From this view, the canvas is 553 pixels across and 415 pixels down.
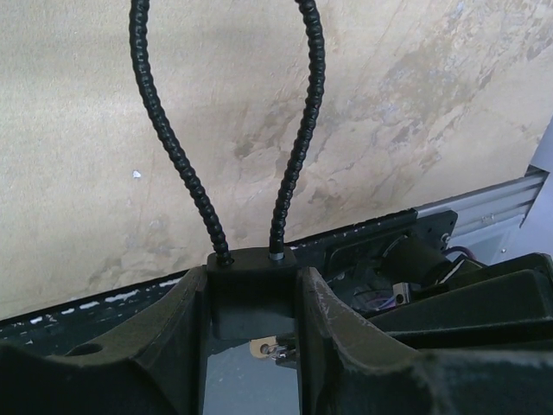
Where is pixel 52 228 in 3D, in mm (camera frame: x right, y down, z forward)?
(-149, 14, 245)

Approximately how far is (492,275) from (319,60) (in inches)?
5.32

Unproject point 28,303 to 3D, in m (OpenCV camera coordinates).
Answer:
(-0.178, 0.069, 0.264)

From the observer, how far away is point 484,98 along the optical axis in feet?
1.306

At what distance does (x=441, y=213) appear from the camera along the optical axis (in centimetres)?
46.1

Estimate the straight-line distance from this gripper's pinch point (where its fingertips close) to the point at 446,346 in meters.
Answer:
0.094

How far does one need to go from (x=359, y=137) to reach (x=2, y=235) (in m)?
0.281

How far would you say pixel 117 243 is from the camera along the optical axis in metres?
0.274

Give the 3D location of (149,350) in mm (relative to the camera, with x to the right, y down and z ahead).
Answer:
(-24, 27, 70)

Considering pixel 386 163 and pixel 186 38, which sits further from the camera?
pixel 386 163

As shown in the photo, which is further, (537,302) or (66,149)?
(66,149)

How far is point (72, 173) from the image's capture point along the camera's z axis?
0.233 meters

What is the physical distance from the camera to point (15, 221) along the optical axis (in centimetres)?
23.2

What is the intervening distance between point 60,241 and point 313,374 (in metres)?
0.224

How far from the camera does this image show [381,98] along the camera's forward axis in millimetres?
327

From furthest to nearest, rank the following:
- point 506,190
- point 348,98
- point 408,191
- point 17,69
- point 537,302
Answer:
point 506,190, point 408,191, point 348,98, point 17,69, point 537,302

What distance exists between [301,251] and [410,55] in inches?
7.98

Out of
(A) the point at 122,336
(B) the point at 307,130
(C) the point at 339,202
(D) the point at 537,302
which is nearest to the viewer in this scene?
(A) the point at 122,336

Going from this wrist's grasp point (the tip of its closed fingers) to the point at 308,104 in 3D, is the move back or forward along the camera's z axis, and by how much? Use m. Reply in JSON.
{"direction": "back", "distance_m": 0.020}

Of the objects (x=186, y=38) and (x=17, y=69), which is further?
(x=186, y=38)

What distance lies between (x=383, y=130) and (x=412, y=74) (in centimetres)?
5.3

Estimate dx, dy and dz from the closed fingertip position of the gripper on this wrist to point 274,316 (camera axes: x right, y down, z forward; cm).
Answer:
(0.7, 1.4, -1.1)

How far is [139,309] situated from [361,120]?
0.822 ft

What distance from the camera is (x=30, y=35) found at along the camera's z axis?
189 millimetres

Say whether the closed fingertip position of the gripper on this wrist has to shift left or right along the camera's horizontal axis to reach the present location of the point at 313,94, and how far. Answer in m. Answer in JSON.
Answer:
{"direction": "right", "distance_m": 0.020}

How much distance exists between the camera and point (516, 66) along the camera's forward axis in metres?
0.395

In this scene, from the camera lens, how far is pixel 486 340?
160 mm
